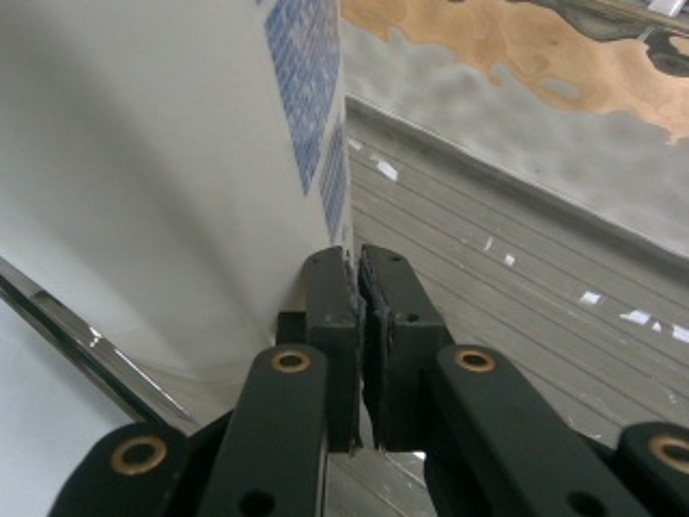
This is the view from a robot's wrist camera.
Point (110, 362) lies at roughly 16.1 centimeters from the camera.
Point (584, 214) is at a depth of 18.6 centimeters.
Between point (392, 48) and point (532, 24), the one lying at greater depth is point (392, 48).
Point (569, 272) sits 17.6 centimeters from the camera.
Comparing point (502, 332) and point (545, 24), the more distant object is point (502, 332).
